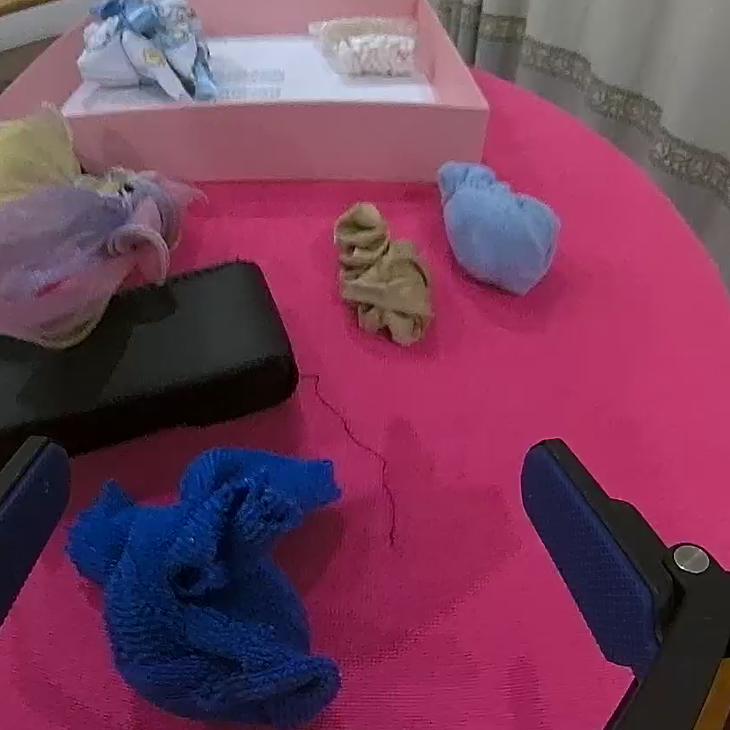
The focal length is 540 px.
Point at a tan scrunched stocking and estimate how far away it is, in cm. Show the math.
Location: (382, 277)
Opposite edges: (374, 206), (391, 341)
Size in the image = √((391 − 374)² + (341 − 206)²) = 136 px
True size ≈ 5.3 cm
Distance from the camera = focal length × true size ÷ size in the image = 540 × 5.3 ÷ 136 = 21.0 cm
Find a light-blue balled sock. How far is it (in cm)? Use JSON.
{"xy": [496, 229], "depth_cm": 21.1}
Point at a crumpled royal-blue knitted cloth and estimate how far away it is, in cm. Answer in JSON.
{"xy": [212, 592], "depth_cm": 11.2}
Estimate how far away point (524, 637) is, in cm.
12.8
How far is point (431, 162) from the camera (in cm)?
27.5
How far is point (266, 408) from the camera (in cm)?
18.9
